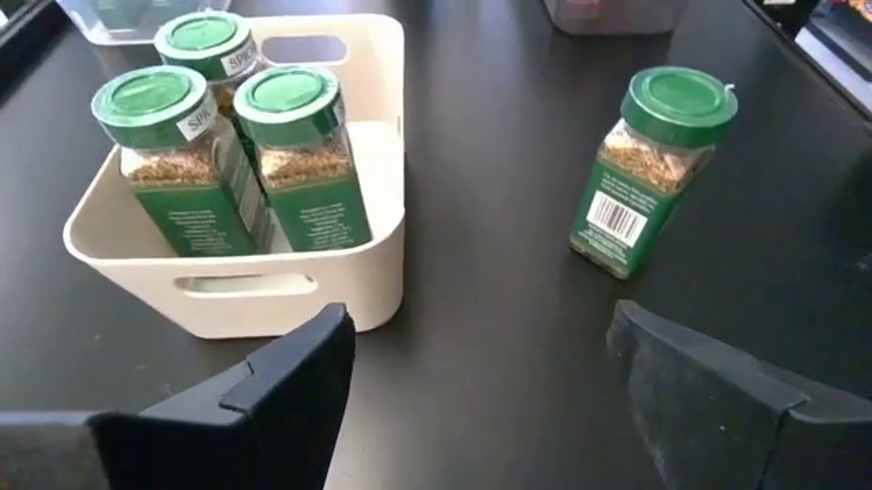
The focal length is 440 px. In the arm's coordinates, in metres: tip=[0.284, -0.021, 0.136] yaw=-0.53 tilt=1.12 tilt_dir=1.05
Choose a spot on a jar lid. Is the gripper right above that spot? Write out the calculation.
Jar lid: at (679, 106)
Spot straight below the gripper: (468, 481)
Error right in the image: about 0.088 m
Error up in the image: about 0.106 m
Image right, in the arm's axes = (cos(yaw), sin(yaw)) = (cos(-0.53), sin(-0.53)) = (0.863, -0.506)
Image up, in the arm's axes = (-sin(yaw), cos(yaw)) = (0.506, 0.863)
Move = error right * image right + error up * image up = 0.088 * (0.863, -0.506) + 0.106 * (0.506, 0.863) = (0.130, 0.047) m
Target = tip + move = (0.284, -0.021) + (0.130, 0.047) = (0.414, 0.026) m
Distance to move = sqrt(0.130^2 + 0.047^2) = 0.138 m
Lined up (within 0.02 m)? 0.138 >= 0.02, so no
